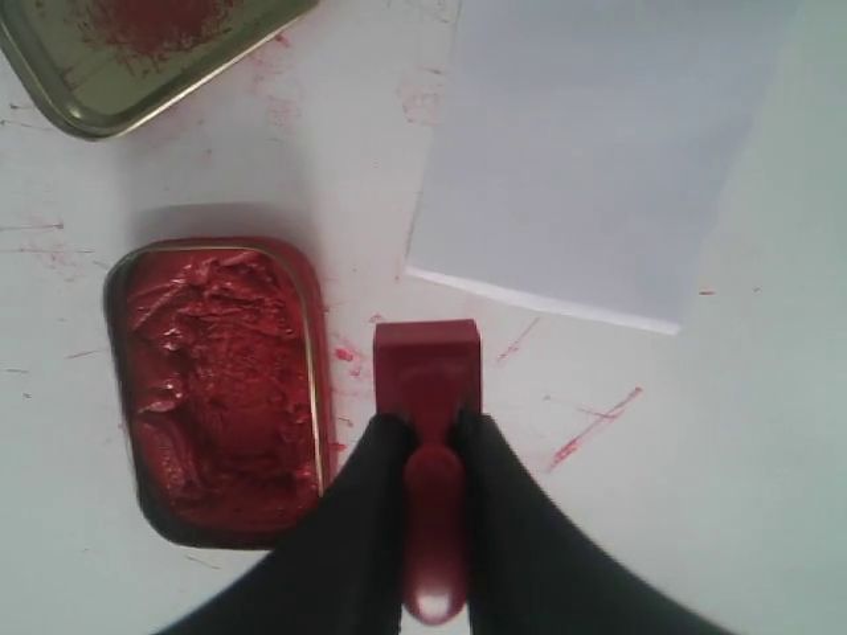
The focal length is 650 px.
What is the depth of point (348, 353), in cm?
27.0
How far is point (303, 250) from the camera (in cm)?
26.2
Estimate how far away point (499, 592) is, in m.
0.069
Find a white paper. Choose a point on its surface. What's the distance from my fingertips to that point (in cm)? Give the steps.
Where the fingertips would meet: pixel (431, 461), depth ≈ 12.0 cm
White paper: pixel (598, 118), depth ≈ 23.3 cm
Ahead = object depth - fingertip depth = 23.3 - 12.0 = 11.3 cm
Right of the fingertips ≈ 6.1 cm
Down from the fingertips ≈ -9.2 cm
Distance = √(ahead² + right² + down²) = √(11.3² + 6.1² + (-9.2)²) = 15.8 cm
